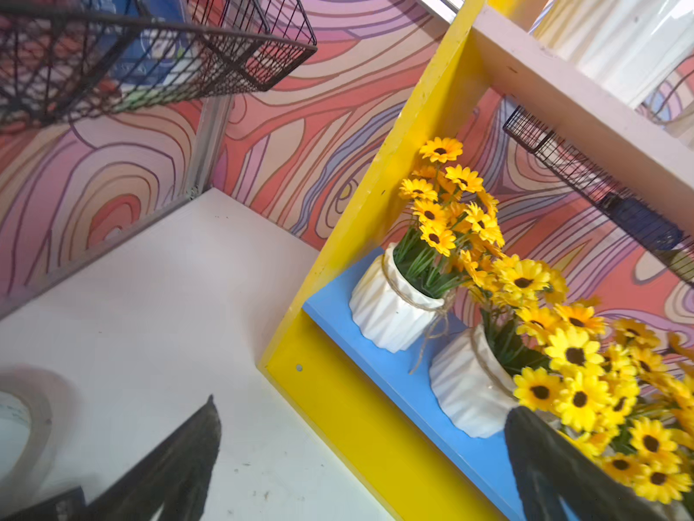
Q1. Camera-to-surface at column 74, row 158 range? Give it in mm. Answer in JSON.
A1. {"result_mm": 336}

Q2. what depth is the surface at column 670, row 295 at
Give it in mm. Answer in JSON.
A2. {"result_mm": 596}

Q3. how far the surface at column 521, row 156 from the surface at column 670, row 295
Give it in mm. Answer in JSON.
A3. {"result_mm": 459}

